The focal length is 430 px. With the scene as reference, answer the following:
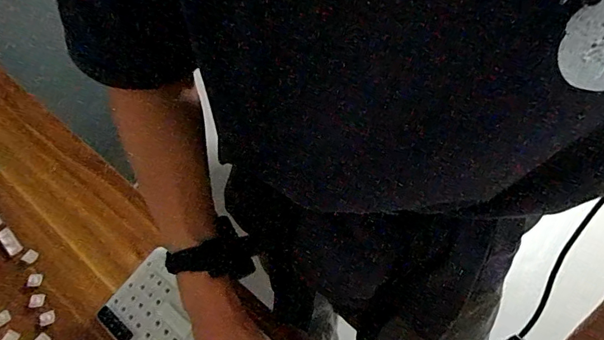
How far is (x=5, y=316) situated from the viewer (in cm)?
59.4

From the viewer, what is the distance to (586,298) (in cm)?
36.0

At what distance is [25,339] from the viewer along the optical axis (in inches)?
22.76

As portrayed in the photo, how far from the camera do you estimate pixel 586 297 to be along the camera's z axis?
361 mm

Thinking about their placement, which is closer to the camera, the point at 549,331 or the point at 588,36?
the point at 588,36

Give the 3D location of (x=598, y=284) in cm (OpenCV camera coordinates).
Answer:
(25.0, 9.7, 35.7)

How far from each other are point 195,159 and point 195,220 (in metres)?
0.06

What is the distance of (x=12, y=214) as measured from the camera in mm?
710

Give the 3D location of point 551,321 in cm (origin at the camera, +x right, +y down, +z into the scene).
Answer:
(22.1, 13.5, 37.4)

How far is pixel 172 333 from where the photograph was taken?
1.777 ft

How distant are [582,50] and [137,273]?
59.0 centimetres

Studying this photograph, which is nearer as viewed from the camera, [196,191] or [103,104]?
[196,191]

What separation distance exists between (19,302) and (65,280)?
64 millimetres

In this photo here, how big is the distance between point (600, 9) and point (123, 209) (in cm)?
68.9

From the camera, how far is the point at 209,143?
42.5cm

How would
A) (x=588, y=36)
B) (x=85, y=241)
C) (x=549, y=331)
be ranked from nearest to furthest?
(x=588, y=36) → (x=549, y=331) → (x=85, y=241)

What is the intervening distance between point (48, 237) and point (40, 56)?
13.08 inches

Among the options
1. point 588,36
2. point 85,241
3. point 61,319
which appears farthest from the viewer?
point 85,241

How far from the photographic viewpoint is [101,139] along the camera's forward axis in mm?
786

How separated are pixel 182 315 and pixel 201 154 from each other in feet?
0.83

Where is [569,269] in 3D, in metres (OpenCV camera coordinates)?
(0.241, 0.090, 0.383)

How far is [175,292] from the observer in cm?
57.5
